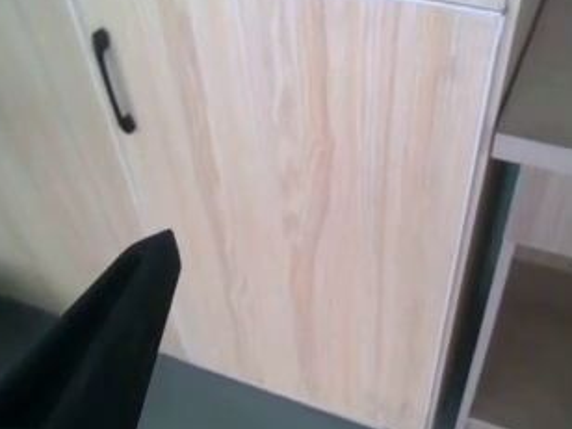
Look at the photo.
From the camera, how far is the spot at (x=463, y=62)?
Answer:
53.4 centimeters.
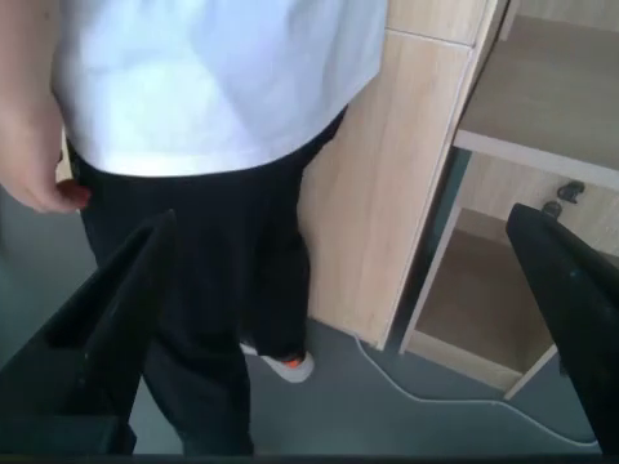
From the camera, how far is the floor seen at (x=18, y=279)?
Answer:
123.6 centimeters.
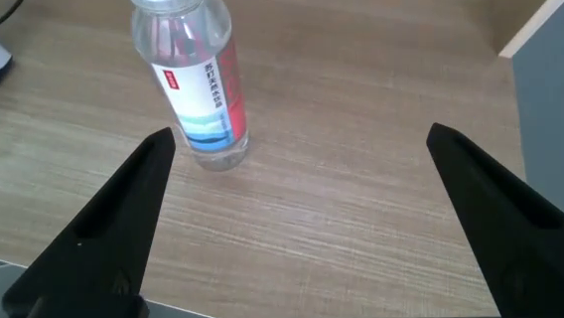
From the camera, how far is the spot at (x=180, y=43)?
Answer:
16.1 centimeters.
